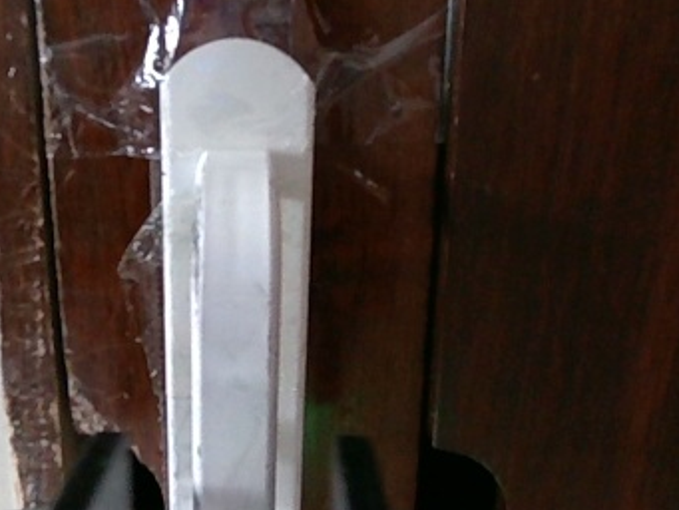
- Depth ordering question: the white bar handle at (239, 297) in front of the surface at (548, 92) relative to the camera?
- yes
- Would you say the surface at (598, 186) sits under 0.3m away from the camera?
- yes
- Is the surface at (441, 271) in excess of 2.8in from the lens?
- yes
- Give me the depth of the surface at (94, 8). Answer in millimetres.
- Estimated at 140mm.
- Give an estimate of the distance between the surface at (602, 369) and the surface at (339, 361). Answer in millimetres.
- Around 60mm.
